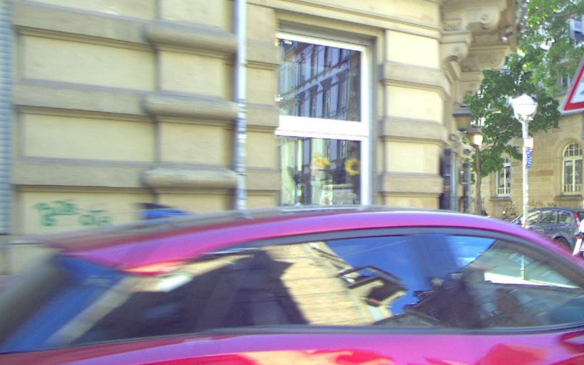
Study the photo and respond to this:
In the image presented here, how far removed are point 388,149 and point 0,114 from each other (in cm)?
401

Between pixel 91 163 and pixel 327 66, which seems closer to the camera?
pixel 91 163

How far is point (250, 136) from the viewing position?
6.12 meters

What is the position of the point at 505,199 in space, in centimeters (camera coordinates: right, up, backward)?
(1007, -76, -2473)

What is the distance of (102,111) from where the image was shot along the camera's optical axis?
5.51 meters

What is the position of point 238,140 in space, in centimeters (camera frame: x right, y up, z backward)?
(-53, 42, -590)

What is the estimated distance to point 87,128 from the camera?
549 cm

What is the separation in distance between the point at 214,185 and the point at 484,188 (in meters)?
22.8

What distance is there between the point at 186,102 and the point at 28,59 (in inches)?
53.1

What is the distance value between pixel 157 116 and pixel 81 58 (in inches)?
31.9

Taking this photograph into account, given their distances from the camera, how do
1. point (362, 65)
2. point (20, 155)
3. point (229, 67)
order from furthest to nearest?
point (362, 65) > point (229, 67) > point (20, 155)

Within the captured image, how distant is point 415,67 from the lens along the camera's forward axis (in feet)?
22.5

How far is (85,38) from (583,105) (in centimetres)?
501

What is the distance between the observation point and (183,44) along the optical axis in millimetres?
5686

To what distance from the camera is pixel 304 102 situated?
982cm

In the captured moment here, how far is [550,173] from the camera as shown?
2203 cm

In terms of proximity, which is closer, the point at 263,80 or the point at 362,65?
the point at 263,80

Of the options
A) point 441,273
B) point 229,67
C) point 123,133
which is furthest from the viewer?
point 229,67

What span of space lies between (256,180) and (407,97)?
89.0 inches

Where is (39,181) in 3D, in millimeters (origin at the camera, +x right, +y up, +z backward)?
(-2173, 0, -5244)

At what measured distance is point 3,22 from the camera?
5491mm

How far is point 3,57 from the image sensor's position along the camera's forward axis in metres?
5.51

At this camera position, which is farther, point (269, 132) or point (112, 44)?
point (269, 132)
